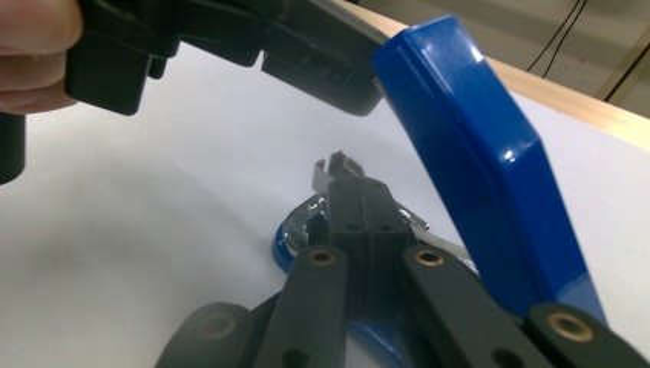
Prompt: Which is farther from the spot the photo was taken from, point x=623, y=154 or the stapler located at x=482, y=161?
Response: point x=623, y=154

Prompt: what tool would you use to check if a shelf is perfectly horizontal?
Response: a spirit level

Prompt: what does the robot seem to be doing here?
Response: it looks like it's working on a stapler.

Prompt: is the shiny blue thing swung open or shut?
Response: swung open

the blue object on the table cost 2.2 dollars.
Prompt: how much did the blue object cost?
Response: 2.2 dollars

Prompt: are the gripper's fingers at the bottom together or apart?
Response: the fingers look closed together.

